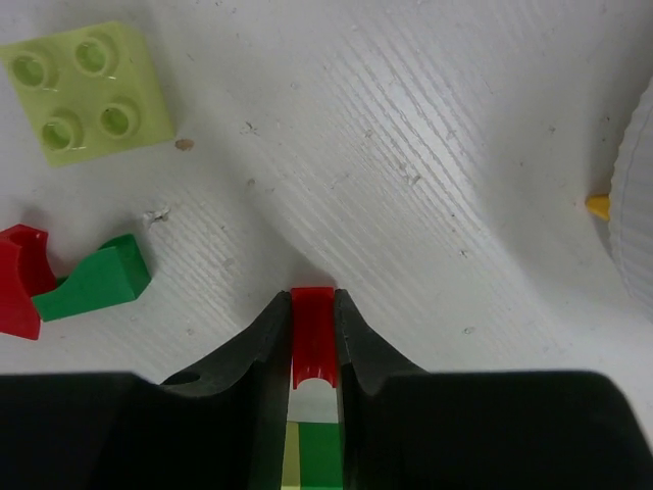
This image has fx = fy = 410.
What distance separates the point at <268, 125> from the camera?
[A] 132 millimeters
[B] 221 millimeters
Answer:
A
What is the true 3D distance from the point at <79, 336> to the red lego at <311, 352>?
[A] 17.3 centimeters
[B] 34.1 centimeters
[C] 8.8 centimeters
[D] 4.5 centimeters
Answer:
C
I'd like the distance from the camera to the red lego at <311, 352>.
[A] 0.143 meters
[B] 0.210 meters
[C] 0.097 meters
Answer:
A
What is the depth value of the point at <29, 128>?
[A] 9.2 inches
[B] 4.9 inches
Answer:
B
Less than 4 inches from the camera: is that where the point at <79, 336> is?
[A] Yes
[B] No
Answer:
B
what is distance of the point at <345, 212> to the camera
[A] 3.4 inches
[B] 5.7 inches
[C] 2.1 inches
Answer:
B
